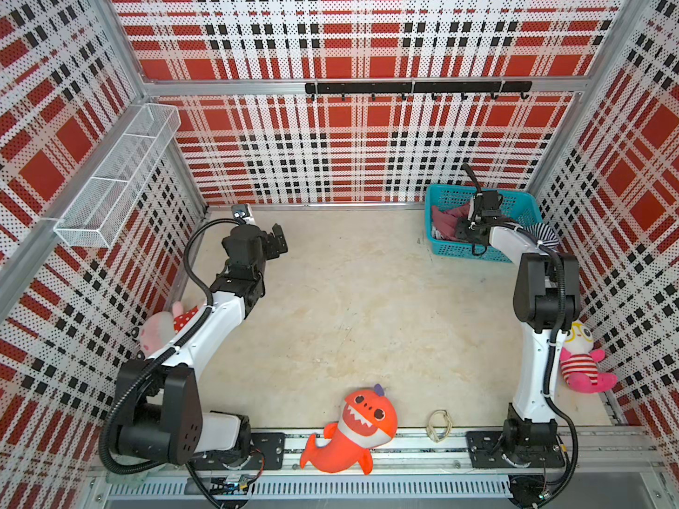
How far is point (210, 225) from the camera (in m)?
0.709
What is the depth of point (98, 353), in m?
0.765
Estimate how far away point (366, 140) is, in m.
1.083
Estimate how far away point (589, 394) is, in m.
0.812
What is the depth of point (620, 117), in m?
0.841
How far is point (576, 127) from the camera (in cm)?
98.6
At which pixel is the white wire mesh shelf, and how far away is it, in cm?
(95, 218), 69.8 cm
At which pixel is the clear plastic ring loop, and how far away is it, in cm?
(440, 411), 79.7 cm
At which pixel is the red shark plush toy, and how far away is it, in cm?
(371, 410), 72.2 cm
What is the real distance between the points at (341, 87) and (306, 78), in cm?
10.1
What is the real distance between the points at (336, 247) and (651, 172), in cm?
82.3
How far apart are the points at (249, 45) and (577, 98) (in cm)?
88.7
